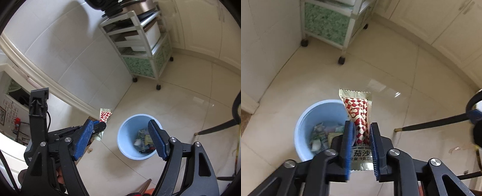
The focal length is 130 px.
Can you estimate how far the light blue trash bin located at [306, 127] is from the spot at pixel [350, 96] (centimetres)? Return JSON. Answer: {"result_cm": 41.9}
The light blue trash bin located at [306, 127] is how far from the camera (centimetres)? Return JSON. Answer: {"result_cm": 49.3}
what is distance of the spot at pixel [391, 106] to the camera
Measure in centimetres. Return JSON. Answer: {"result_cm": 77.9}
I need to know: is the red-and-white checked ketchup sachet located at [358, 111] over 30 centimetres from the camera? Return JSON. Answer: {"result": false}
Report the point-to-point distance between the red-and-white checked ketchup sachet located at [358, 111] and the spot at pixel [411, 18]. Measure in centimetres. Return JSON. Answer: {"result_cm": 99.7}
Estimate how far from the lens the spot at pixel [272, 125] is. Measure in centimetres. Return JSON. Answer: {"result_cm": 58.5}
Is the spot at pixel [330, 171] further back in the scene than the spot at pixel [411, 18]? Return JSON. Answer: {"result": false}
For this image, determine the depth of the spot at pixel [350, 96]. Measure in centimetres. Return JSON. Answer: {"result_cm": 14.4}
